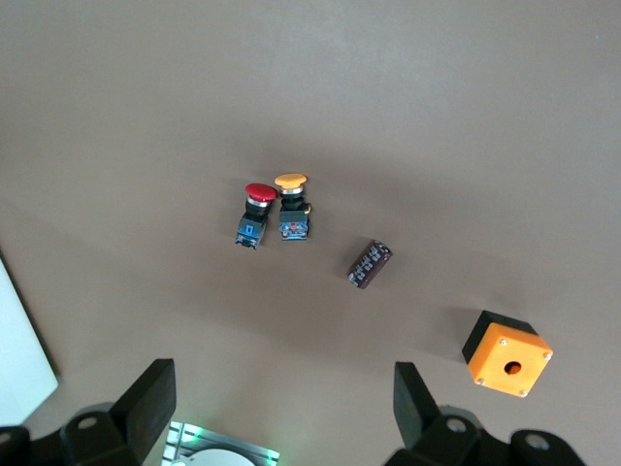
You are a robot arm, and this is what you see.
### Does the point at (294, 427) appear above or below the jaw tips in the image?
below

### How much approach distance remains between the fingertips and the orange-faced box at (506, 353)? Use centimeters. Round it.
29

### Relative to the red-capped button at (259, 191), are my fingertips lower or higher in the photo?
lower

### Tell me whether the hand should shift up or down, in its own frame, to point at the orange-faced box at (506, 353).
down

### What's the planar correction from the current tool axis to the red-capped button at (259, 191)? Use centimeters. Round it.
left: 5, up: 8

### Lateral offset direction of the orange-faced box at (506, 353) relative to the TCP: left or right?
right

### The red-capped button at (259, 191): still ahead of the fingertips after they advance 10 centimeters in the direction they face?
yes

